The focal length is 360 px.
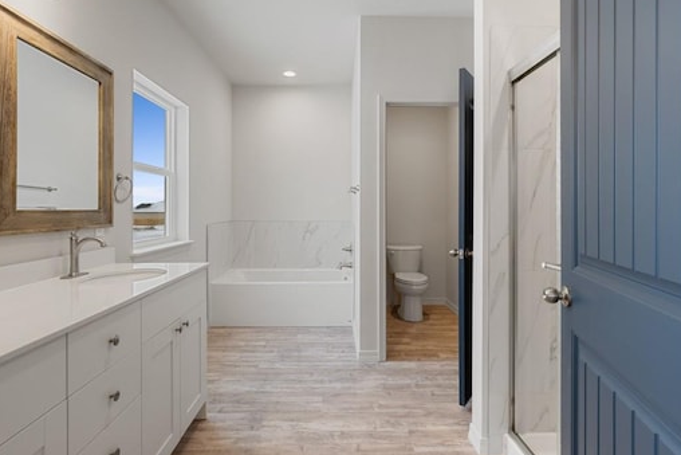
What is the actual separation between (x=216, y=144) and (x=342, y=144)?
1.47 m

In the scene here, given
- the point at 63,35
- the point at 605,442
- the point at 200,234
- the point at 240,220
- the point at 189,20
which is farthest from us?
the point at 240,220

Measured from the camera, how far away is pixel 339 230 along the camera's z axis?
451 centimetres

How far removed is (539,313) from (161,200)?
2.84m

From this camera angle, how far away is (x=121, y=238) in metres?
2.17

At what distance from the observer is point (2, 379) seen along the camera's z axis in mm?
802

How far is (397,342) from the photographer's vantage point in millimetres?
3301

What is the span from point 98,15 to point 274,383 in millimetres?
2418

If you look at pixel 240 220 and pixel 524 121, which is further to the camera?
pixel 240 220

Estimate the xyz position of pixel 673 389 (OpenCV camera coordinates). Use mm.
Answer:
(594, 288, 661)

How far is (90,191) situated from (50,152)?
0.30 m

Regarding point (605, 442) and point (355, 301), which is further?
point (355, 301)

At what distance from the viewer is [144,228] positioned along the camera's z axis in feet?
9.00

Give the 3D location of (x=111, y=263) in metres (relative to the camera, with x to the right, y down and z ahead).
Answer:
(-1.26, 0.20, 2.01)

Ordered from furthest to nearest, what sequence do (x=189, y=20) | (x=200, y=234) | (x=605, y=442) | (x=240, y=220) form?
(x=240, y=220), (x=200, y=234), (x=189, y=20), (x=605, y=442)

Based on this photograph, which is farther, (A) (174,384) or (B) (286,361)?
(B) (286,361)

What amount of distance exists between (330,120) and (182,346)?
331 cm

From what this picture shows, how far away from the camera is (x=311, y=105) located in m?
4.40

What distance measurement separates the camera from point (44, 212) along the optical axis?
62.0 inches

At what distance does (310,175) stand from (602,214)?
3.76 m

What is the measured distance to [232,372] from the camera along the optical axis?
8.82ft

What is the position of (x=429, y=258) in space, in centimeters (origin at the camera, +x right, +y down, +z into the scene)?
(112, 38, 462)

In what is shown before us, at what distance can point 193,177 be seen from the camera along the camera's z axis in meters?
3.29
